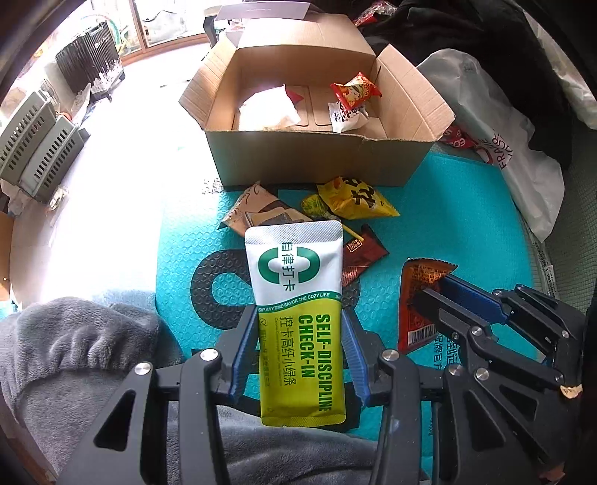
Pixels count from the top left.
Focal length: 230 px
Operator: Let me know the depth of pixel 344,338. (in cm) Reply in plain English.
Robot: From where the picture was taken, pixel 344,338 is about 10.2 centimetres away.
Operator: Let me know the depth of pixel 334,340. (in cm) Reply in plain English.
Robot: From where the picture was taken, pixel 334,340 is about 11.1 centimetres away.
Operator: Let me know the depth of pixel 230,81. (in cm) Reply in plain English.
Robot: From where the picture was taken, pixel 230,81 is about 23.6 centimetres away.
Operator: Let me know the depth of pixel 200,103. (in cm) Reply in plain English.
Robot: From where the picture was taken, pixel 200,103 is about 16.6 centimetres away.
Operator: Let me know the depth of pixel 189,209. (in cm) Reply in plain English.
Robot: From where the picture was taken, pixel 189,209 is about 23.9 centimetres away.
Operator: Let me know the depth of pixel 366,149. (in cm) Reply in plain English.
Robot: From where the picture was taken, pixel 366,149 is about 19.4 centimetres away.
